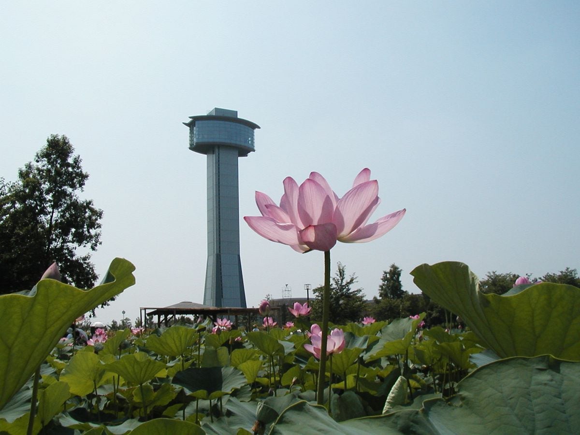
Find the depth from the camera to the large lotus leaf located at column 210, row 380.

Approximately 3.99 m.

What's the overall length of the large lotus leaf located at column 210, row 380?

I'd put the large lotus leaf located at column 210, row 380 at 0.36 m.

